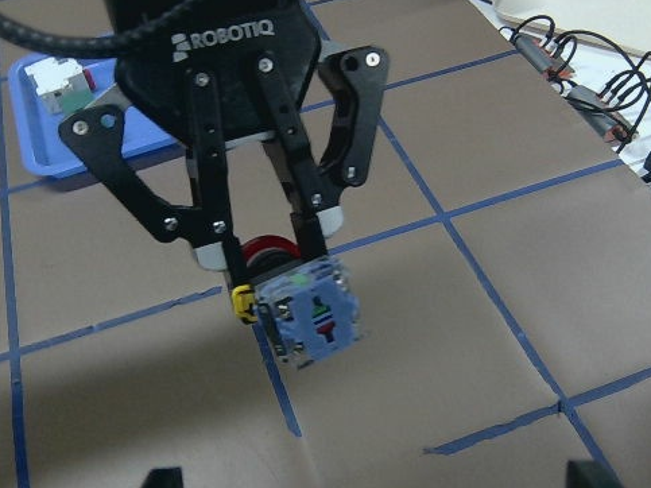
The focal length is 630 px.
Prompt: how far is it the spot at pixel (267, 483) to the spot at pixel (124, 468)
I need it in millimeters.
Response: 130 mm.

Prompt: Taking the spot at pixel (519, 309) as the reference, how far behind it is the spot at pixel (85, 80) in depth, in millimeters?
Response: 222 mm.

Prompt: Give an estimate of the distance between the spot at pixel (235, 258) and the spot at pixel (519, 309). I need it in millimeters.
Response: 413 mm.

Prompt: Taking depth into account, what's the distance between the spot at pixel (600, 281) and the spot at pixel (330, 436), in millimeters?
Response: 324 mm.

